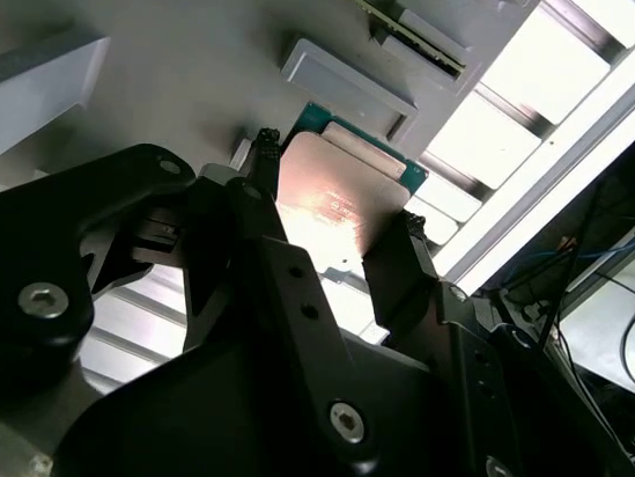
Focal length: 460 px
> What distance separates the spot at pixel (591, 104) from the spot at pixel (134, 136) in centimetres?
Estimated: 21 cm.
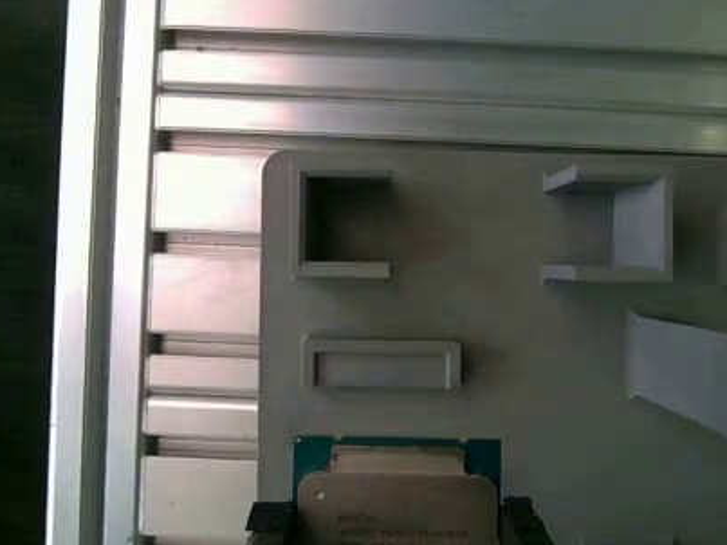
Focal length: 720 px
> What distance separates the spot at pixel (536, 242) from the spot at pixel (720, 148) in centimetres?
Estimated: 8 cm.
